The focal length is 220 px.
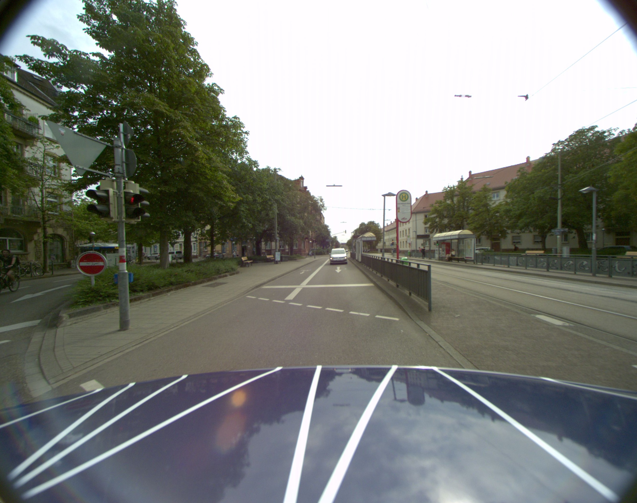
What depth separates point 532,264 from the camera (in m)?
13.6

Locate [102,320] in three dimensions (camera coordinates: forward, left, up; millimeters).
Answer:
(5631, 5477, -1675)

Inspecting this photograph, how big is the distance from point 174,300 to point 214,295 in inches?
51.0

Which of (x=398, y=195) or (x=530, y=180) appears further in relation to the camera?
(x=530, y=180)

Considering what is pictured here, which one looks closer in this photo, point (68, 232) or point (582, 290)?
point (582, 290)

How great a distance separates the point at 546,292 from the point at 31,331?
14.2 metres

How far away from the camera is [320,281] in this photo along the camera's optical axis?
1094 centimetres

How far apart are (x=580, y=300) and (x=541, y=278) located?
5047mm

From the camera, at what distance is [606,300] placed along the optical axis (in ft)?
20.4

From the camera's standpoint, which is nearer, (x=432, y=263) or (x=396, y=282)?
(x=396, y=282)

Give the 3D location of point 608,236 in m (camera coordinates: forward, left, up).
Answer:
(33.21, -42.91, 2.57)

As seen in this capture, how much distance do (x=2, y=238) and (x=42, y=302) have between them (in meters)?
18.1

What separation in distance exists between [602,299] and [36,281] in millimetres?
27504

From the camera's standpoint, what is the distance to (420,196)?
61.3 metres

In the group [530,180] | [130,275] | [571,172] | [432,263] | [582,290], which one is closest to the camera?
[130,275]

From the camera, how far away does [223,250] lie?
49.3 metres

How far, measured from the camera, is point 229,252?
4801 cm

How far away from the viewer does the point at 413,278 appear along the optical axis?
5910 millimetres

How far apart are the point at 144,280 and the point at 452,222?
1947 inches

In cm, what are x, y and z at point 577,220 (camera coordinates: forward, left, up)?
(2122, -2447, 317)

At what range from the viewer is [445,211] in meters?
51.2

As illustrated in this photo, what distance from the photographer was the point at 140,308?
6624 millimetres

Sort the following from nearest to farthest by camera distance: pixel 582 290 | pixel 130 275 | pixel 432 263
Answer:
pixel 130 275, pixel 582 290, pixel 432 263
